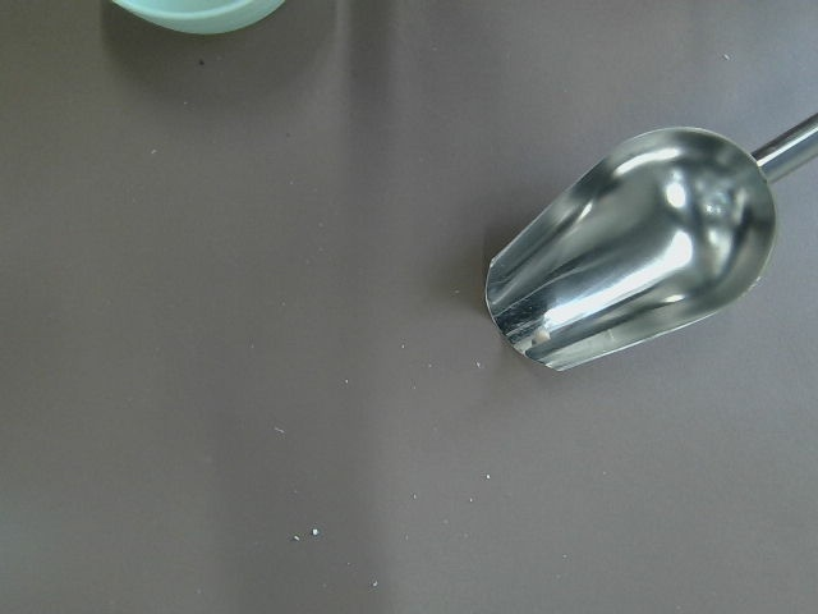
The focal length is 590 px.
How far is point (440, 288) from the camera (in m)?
0.336
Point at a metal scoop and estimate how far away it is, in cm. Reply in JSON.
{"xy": [633, 250], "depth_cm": 31.0}
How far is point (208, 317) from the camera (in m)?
0.337
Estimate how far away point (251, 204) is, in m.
0.338
